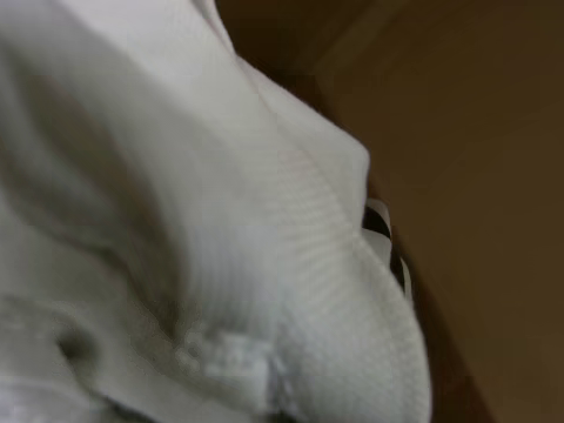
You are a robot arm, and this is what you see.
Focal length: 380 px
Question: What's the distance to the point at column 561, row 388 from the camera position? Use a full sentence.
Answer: In camera coordinates, the point at column 561, row 388 has a depth of 37.2 cm.

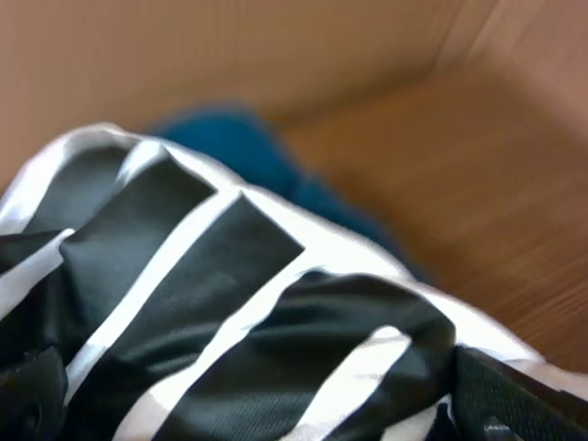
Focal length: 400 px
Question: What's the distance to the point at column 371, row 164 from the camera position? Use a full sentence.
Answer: In camera coordinates, the point at column 371, row 164 has a depth of 28.0 cm.

